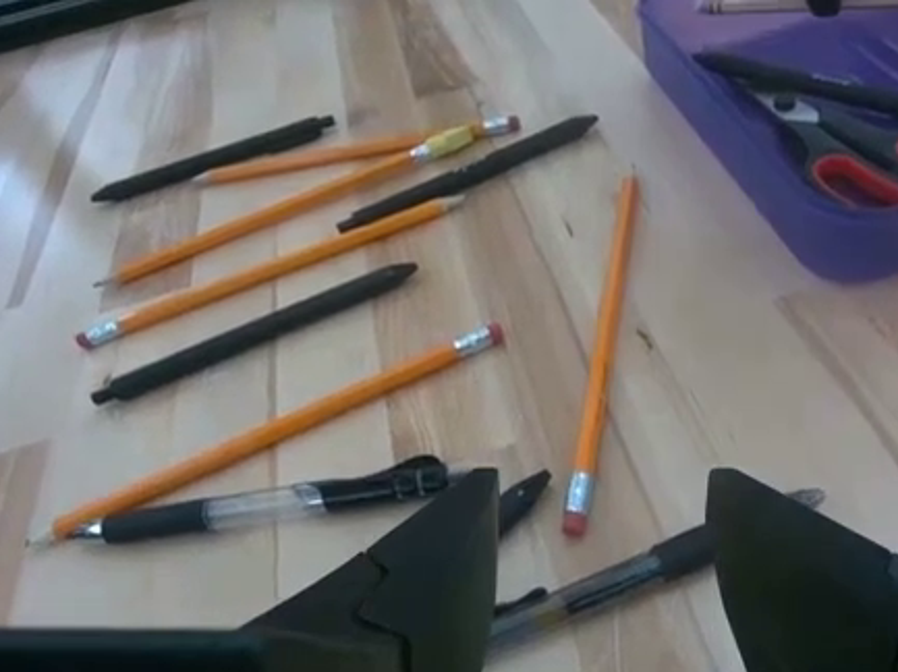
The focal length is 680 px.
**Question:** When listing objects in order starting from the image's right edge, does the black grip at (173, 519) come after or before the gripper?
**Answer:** after

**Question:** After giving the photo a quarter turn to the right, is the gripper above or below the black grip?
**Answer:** below

